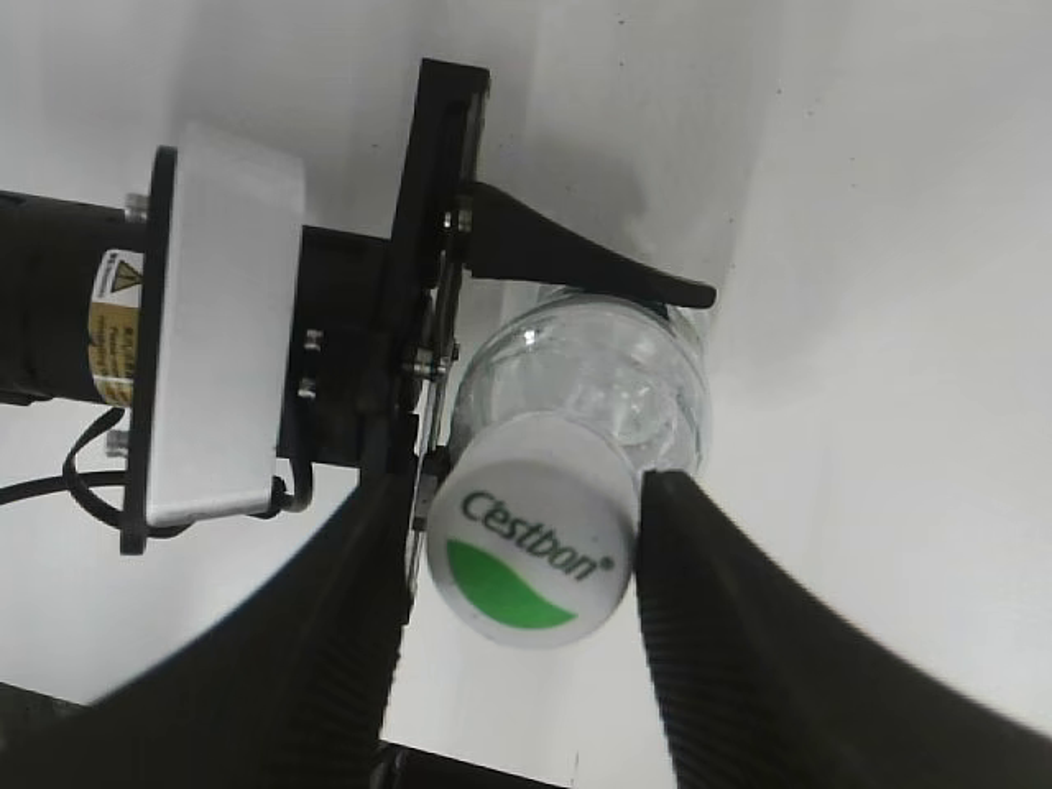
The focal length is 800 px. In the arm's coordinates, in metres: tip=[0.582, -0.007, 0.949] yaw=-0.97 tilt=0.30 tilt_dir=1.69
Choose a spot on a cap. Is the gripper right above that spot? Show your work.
Cap: pixel (530, 553)
Spot straight below the gripper: (522, 533)
Offset right in the picture ~ 0.003 m
Offset up in the picture ~ 0.001 m
Picture right, in the arm's axes = (cos(yaw), sin(yaw)) = (cos(-0.97), sin(-0.97)) = (0.565, -0.825)
Picture up, in the arm's axes = (-sin(yaw), cos(yaw)) = (0.825, 0.565)
Move = offset right * picture right + offset up * picture up = 0.003 * (0.565, -0.825) + 0.001 * (0.825, 0.565) = (0.003, -0.002) m
Target = tip + move = (0.582, -0.007) + (0.003, -0.002) = (0.585, -0.009) m
Length of the move = sqrt(0.003**2 + (-0.002)**2) = 0.004 m
Lined up (within 0.02 m)? 0.004 < 0.02, so yes
